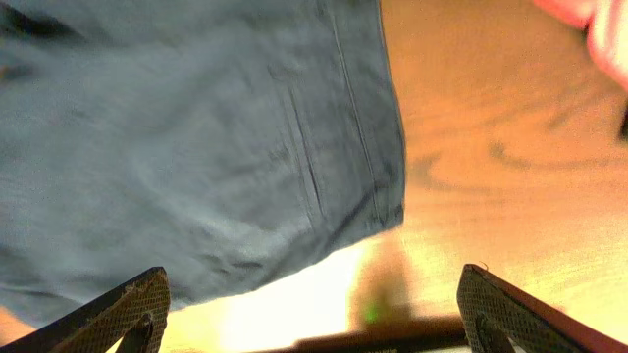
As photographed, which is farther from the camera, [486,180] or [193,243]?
[193,243]

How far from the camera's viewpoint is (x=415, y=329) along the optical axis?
35.9cm

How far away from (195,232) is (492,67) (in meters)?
0.33

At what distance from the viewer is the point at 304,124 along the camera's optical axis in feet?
1.00

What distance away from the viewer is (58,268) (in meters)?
0.37

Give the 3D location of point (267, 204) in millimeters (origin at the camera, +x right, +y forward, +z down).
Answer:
(-45, 330, 30)

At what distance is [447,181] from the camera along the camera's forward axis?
1.027ft

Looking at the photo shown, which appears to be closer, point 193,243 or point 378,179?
point 378,179

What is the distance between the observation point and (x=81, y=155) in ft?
1.08

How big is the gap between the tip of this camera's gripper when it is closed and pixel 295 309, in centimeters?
29.3

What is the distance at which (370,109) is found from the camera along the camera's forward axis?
29.9 centimetres

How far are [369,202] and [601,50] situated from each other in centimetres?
23.6

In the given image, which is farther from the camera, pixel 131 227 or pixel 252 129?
pixel 131 227

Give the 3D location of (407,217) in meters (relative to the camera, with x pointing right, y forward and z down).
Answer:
(0.099, 0.325, 0.043)

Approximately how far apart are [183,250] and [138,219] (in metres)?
0.06

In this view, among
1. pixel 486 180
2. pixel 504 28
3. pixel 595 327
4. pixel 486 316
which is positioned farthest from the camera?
pixel 595 327

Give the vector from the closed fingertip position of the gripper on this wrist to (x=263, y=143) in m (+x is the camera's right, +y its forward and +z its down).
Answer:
(-0.047, 0.219, -0.066)

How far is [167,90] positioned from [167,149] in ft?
0.19

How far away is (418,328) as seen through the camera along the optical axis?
359 millimetres

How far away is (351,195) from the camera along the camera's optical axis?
0.32 m

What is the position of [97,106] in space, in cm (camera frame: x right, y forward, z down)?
(-21.3, 31.5, -6.9)

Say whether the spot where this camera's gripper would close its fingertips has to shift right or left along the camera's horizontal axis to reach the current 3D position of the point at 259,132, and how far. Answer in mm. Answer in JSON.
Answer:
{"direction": "left", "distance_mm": 50}

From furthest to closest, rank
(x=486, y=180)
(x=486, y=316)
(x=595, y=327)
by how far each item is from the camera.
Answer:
(x=595, y=327) → (x=486, y=180) → (x=486, y=316)

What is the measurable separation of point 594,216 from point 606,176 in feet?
0.14

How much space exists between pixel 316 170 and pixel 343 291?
0.14 m

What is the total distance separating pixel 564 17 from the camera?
26.8cm

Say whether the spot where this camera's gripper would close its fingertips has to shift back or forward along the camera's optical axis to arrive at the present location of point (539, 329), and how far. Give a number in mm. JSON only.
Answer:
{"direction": "back", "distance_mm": 31}
